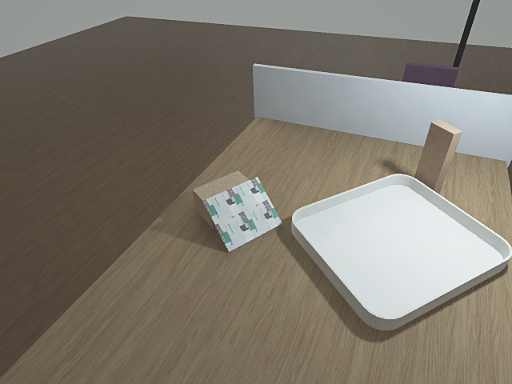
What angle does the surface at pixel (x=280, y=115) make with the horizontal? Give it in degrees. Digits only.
89
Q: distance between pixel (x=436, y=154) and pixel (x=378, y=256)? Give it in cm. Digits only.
31.3
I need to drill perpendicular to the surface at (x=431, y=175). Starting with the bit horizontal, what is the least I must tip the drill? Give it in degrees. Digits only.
0
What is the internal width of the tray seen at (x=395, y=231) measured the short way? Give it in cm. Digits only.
33.4
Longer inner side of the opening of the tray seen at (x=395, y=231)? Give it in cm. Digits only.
37.5
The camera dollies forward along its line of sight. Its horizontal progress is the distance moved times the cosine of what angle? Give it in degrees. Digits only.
38
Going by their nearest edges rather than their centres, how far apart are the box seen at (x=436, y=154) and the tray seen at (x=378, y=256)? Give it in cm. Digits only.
1.0
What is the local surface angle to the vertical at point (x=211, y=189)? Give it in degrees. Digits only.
90
